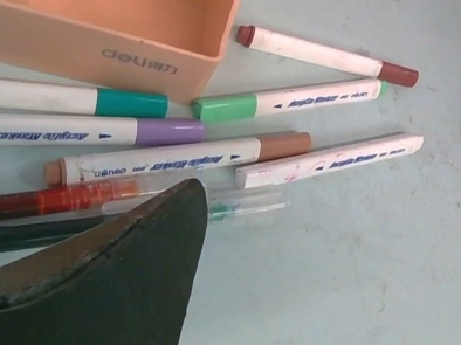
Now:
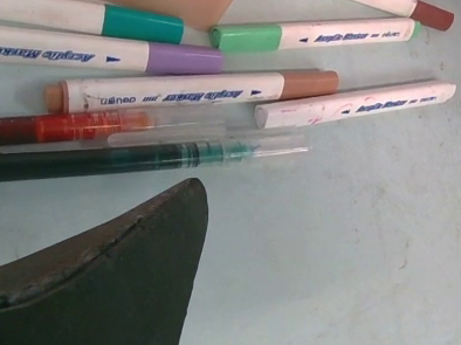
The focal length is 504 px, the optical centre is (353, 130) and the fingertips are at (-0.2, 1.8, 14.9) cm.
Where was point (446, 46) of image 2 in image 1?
[413, 101]
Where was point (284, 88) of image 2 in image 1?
[261, 150]
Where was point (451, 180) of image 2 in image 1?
[424, 225]
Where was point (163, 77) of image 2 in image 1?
[150, 149]
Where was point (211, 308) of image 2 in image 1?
out of view
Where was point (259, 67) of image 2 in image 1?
[237, 133]
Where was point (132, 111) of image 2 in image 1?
[123, 181]
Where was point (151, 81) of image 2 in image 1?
[139, 153]
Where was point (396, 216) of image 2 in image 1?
[372, 263]
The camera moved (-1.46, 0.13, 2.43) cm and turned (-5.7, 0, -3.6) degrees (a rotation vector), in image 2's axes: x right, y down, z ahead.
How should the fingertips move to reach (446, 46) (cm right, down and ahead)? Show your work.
Match in image 1: (413, 101)
Lens distortion: small
Corrected for the turn = (413, 101) rotated by (5.7, 0, 3.6) degrees = (417, 54)
Shift in x = 417 − 446 = -29 px
Pixels from centre = 417 − 353 = 64 px
Depth = (focal length × move right − pixels from centre × move ahead) / shift = (504 × (-1.46) − 64 × 2.43) / (-29) = (-735.84 − 155.52) / (-29) = -891.36 / (-29) = 30.7 cm
Right of the camera = (x − centre x) × depth / focal length = (446 − 353) × 30.7 / 504 = 5.7 cm
Down from the camera = (y − centre y) × depth / focal length = (46 − 130) × 30.7 / 504 = -5.1 cm
From the fingertips = (right, down, depth) − fingertips = (5.7, -5.1, 30.7) − (-0.2, 1.8, 14.9) = (5.9, -6.9, 15.8) cm
If I closed now, would that point be between the fingertips? no
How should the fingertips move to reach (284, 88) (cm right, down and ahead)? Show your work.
Match in image 1: (261, 150)
Lens distortion: small
Corrected for the turn = (261, 150) rotated by (5.7, 0, 3.6) degrees = (261, 94)
Shift in x = 261 − 284 = -23 px
Pixels from centre = 261 − 353 = -92 px
Depth = (focal length × move right − pixels from centre × move ahead) / shift = (504 × (-1.46) − (-92) × 2.43) / (-23) = (-735.84 − (-223.56)) / (-23) = -512.28 / (-23) = 22.3 cm
Right of the camera = (x − centre x) × depth / focal length = (284 − 353) × 22.3 / 504 = -3.1 cm
Down from the camera = (y − centre y) × depth / focal length = (88 − 130) × 22.3 / 504 = -1.9 cm
From the fingertips = (right, down, depth) − fingertips = (-3.1, -1.9, 22.3) − (-0.2, 1.8, 14.9) = (-2.9, -3.7, 7.4) cm
If I closed now, would that point be between the fingertips? no
